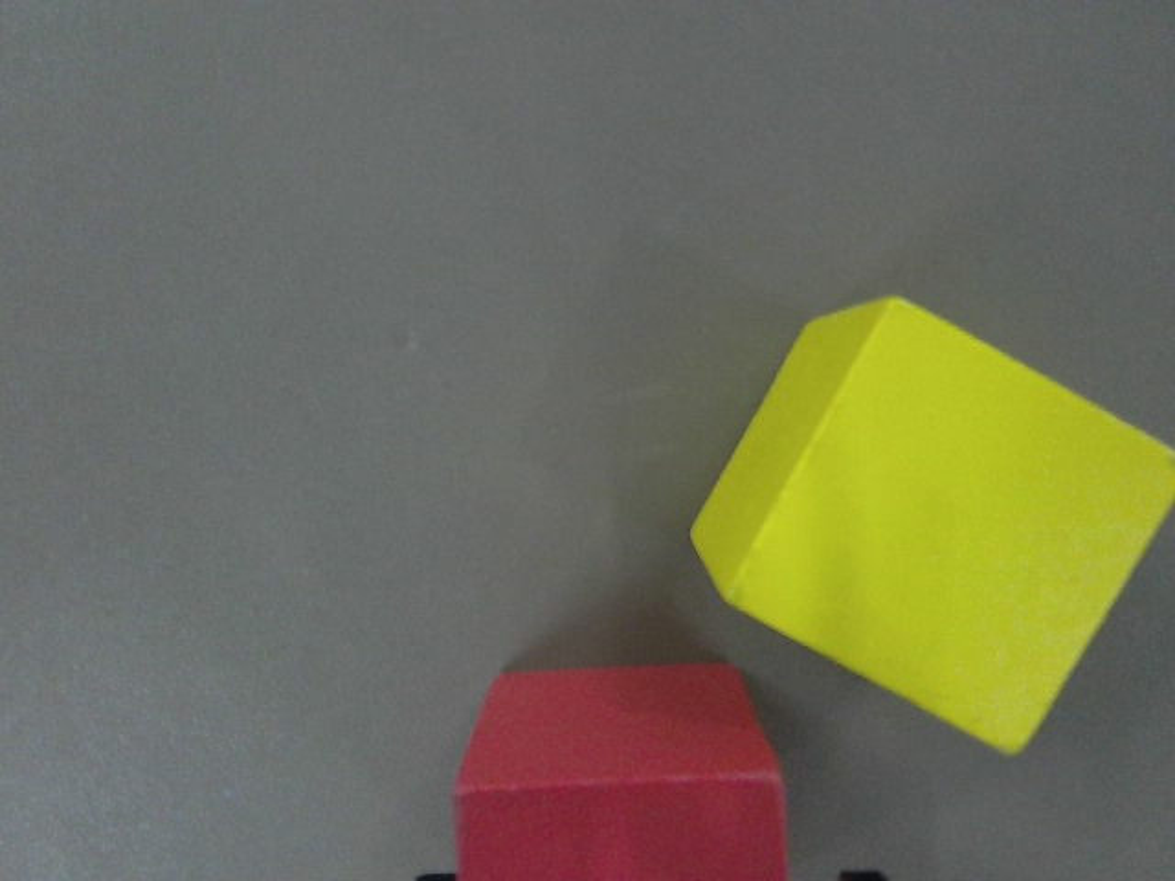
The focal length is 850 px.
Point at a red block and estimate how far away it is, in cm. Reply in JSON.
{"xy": [614, 771], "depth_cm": 12.8}
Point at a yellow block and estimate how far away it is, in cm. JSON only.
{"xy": [931, 514], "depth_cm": 12.0}
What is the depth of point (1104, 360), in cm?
17.0
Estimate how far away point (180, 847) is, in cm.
18.1
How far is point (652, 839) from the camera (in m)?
0.126
